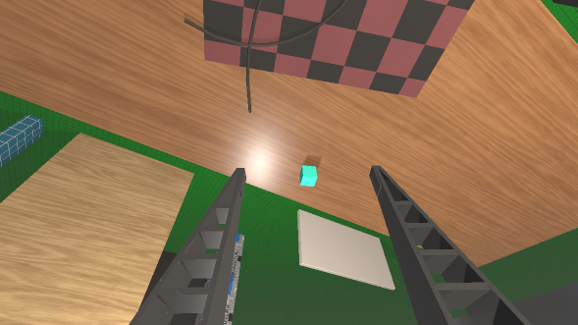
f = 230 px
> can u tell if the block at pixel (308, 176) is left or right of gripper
right
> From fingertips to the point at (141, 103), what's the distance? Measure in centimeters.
37.9cm
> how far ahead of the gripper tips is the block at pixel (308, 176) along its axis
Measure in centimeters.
22.4cm
